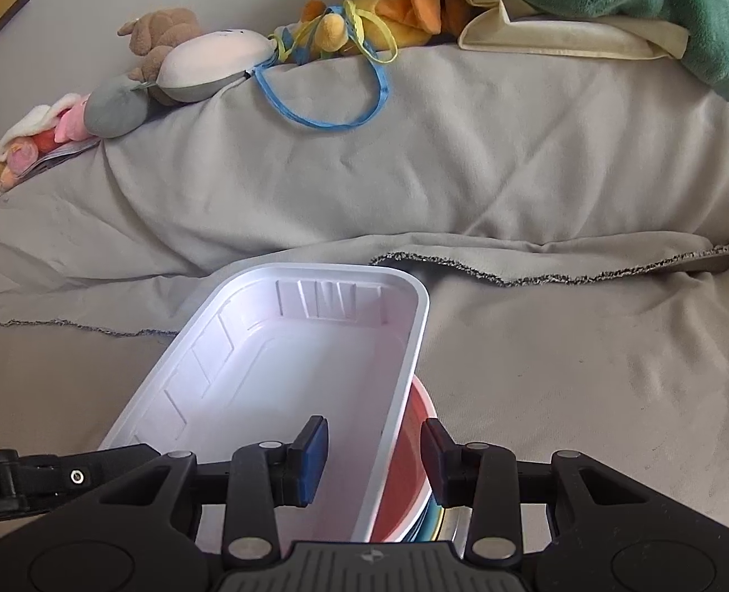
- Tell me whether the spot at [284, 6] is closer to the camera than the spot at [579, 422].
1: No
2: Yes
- 1
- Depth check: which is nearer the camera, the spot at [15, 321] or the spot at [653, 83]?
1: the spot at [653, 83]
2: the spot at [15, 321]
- 1
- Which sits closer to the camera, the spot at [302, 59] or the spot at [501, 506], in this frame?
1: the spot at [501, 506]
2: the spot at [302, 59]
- 1
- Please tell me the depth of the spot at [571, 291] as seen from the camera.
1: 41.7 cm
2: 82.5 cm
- 1
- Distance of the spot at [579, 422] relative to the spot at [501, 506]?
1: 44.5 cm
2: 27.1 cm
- 2
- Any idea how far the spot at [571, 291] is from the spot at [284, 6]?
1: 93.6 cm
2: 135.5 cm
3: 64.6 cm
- 3
